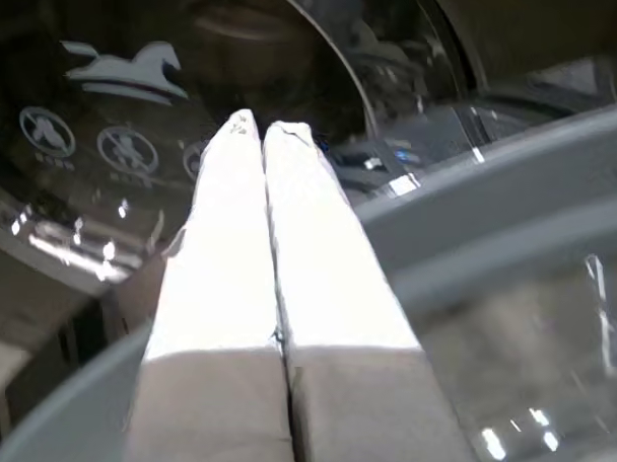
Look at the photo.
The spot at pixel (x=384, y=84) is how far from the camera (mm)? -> 421 millimetres
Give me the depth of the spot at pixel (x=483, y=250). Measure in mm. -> 208 millimetres
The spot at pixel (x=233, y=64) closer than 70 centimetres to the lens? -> yes
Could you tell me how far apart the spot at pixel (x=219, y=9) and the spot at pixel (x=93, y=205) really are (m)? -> 0.275 metres
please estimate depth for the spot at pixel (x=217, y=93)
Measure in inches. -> 18.1 inches
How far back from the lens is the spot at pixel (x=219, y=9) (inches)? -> 15.7 inches
